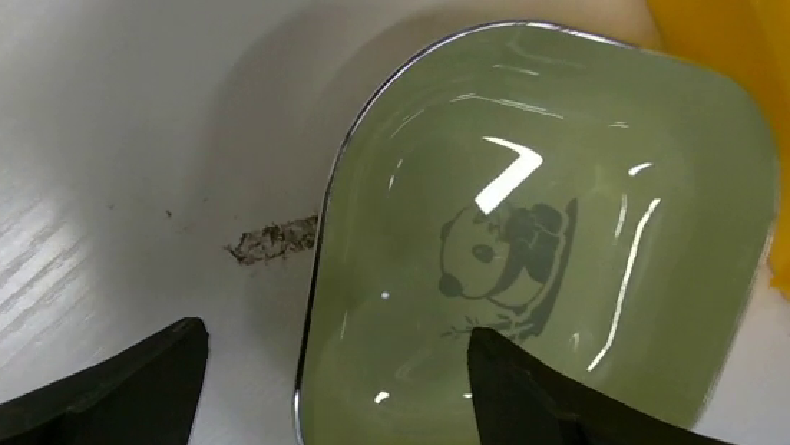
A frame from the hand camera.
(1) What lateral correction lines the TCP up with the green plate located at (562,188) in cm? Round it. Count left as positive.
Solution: -7
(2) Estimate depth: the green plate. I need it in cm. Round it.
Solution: 18
